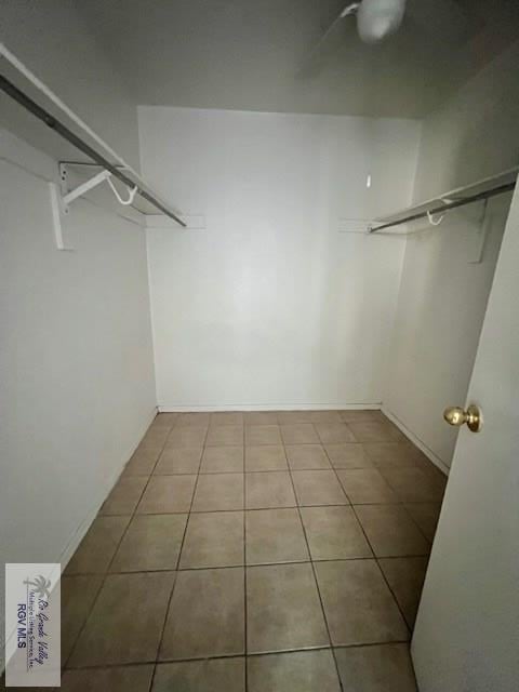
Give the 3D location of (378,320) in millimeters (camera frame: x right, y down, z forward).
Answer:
(1056, -224, 2469)

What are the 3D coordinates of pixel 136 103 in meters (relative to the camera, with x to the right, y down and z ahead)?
(-0.85, -1.69, 1.94)

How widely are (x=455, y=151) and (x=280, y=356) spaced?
186 cm

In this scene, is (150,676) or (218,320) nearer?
(150,676)

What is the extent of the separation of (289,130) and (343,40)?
76cm

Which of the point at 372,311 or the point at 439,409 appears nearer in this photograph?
the point at 439,409

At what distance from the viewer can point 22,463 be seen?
100 cm

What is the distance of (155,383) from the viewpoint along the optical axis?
8.23ft

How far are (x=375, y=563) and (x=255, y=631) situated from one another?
60cm

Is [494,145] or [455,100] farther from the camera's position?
[455,100]

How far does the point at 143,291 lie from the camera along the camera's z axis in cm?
217

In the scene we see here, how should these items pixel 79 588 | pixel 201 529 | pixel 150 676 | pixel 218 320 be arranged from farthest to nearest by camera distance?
pixel 218 320, pixel 201 529, pixel 79 588, pixel 150 676

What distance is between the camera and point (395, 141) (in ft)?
7.06

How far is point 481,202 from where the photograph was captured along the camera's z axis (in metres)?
1.58

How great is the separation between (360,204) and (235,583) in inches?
101

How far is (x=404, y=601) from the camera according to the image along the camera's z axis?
113cm

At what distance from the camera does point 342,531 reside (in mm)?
1430

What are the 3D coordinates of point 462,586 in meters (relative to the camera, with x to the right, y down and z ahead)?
(0.50, 0.59, 0.69)

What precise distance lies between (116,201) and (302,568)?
2.19 metres

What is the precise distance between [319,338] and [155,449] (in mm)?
1605

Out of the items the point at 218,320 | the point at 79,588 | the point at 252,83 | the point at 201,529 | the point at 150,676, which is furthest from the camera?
the point at 218,320

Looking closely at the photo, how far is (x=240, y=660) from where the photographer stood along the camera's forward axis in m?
0.95

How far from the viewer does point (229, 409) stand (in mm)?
2635
